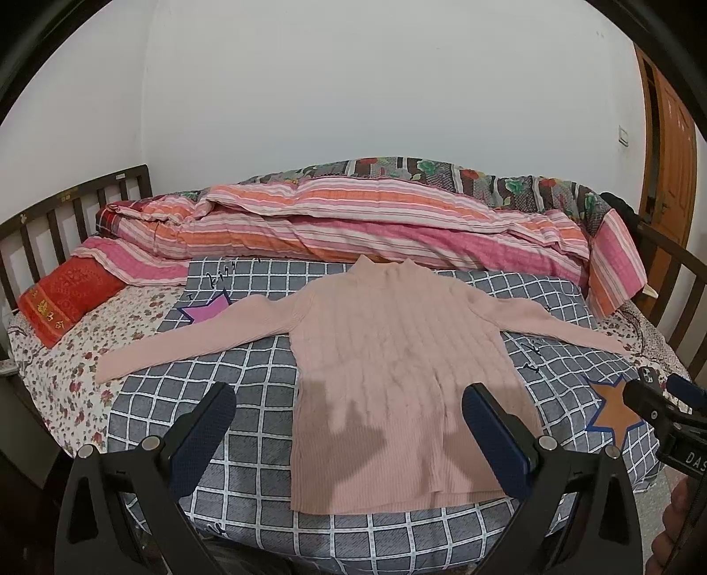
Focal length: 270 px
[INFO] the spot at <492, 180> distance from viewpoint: 67 centimeters
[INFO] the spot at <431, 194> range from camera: 61 centimeters
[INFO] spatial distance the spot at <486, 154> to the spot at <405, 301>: 57 centimeters
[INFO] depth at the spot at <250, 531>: 21 centimeters
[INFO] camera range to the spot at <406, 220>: 58 centimeters
